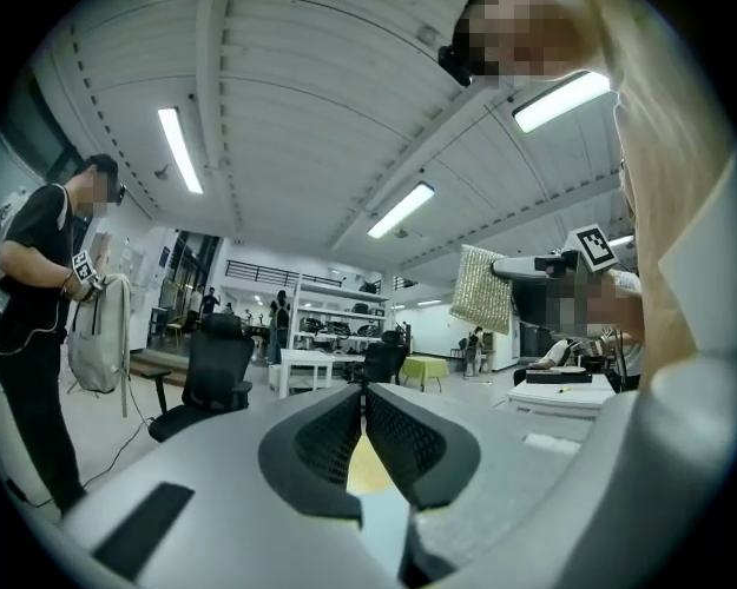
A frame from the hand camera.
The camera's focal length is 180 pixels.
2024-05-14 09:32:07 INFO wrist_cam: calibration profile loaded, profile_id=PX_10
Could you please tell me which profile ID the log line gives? The profile ID given in the log line is PX_10.
Tell me how far it is between the point at (255, 299) and the point at (438, 235). (in meters) roughly 6.00 m
Tell me how far into the scene the point at (449, 209) sits, measured from the camera. (in meters) roughly 2.46 m
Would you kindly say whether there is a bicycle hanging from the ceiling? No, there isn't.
What is the direct line distance between the point at (274, 173) and the point at (454, 218) (meters)? roughly 2.78 m
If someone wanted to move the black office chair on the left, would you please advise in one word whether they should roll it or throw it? Roll
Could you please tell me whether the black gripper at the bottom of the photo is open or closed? Nearly closed, tips together
